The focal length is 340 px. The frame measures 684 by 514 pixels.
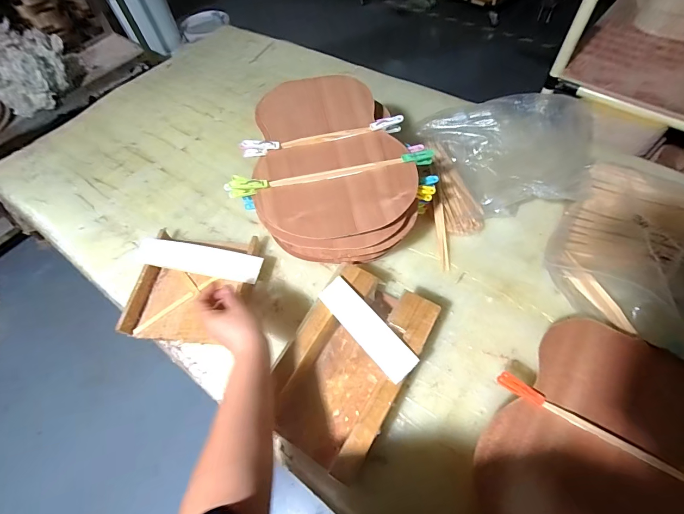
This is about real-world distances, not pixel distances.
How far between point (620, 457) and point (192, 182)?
866mm

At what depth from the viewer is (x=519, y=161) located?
0.665m

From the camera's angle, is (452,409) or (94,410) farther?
(94,410)

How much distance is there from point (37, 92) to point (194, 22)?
3.653 feet

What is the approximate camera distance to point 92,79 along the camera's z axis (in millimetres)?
1596

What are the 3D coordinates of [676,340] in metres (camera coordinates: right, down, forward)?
(0.487, 0.122, 0.493)

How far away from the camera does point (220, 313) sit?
17.99 inches

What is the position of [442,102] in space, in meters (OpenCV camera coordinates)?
(0.245, -0.377, 0.828)

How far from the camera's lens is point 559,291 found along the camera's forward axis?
568 millimetres

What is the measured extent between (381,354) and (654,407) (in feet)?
1.220

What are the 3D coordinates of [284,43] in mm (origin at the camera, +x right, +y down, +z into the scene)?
(-180, -661, 1051)

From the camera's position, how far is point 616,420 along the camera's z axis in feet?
1.399

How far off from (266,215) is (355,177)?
0.151 m

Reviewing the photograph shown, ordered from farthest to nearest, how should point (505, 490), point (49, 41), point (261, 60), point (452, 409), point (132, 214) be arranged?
point (49, 41) → point (261, 60) → point (132, 214) → point (452, 409) → point (505, 490)

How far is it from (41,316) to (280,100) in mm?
1772

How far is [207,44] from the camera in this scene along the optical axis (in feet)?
3.609

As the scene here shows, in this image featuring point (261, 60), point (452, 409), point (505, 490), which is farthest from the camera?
point (261, 60)

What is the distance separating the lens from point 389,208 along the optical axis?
20.00 inches

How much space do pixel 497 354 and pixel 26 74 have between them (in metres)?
1.879

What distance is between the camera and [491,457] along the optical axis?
413 mm

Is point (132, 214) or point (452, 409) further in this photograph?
point (132, 214)

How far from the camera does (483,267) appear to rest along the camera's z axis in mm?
611
